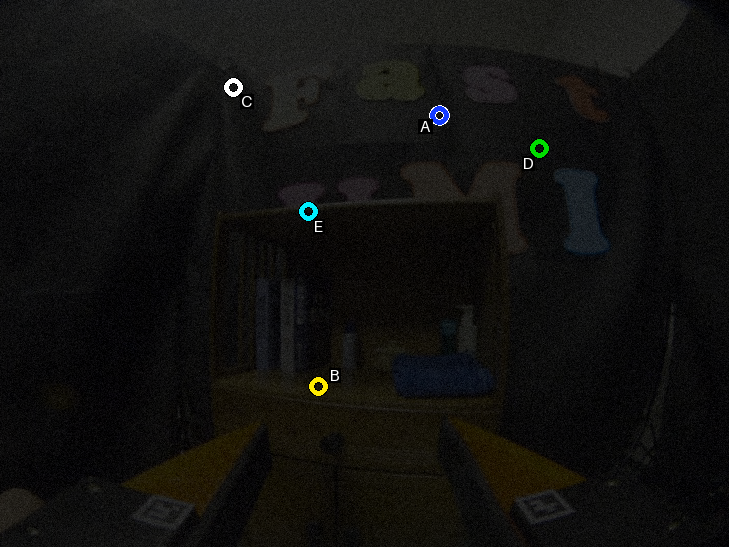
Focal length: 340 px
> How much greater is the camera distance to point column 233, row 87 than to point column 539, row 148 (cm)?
Point column 233, row 87 is farther by 19.5 centimeters.
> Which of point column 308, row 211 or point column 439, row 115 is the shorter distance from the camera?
Point column 308, row 211 is closer.
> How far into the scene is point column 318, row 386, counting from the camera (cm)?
Roughly 61.6 centimeters.
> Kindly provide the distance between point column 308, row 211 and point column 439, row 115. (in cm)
About 66.0 centimeters, straight-line.
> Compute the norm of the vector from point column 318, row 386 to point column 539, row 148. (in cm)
~100.5 centimeters
